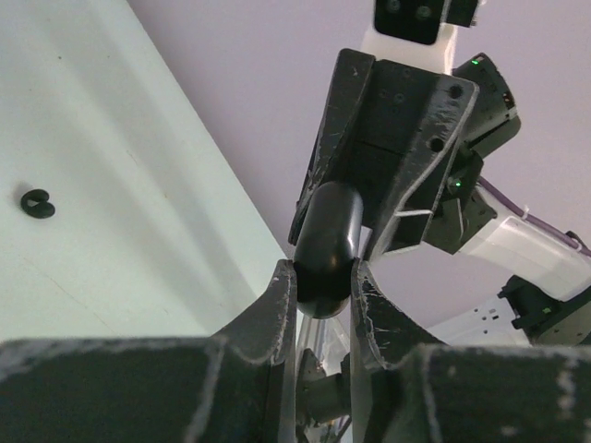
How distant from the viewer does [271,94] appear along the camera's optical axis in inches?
29.47

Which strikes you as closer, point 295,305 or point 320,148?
point 295,305

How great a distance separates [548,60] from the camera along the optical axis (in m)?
0.64

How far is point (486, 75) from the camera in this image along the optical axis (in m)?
0.28

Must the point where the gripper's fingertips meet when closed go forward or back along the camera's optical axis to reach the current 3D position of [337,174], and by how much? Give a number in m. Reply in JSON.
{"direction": "forward", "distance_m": 0.072}

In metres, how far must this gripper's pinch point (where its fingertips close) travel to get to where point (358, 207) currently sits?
0.04

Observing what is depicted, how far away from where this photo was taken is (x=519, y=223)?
14.60 inches

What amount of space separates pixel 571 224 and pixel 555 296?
421mm

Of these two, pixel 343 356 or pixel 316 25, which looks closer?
pixel 316 25

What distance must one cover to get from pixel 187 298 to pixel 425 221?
341mm

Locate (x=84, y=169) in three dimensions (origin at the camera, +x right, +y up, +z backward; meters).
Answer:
(-0.217, 0.054, -0.432)

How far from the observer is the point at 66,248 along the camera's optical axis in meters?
0.37

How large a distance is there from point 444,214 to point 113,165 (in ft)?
1.20

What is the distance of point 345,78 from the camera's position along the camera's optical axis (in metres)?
0.23

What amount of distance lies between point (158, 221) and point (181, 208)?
0.06 metres

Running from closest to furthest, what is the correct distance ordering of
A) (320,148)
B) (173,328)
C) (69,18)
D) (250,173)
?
(320,148) → (173,328) → (69,18) → (250,173)

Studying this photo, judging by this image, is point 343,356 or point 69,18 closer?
point 69,18

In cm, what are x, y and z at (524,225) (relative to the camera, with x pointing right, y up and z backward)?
(22.7, -0.4, -37.3)

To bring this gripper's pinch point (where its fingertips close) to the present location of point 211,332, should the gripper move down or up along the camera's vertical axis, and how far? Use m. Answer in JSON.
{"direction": "down", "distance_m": 0.117}

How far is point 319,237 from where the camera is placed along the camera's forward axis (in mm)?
149

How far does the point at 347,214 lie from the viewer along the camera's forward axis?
16.0 cm

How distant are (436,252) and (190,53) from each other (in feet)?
2.04

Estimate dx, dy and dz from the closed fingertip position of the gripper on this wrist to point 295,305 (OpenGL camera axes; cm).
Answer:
(-1.3, -0.2, 4.9)

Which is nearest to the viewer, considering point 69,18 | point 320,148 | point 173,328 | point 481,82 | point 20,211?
point 320,148

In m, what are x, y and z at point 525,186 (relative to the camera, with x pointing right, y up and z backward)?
(0.450, 0.068, -0.733)

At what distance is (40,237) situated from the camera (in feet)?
1.16

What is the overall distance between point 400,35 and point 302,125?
53.2 cm
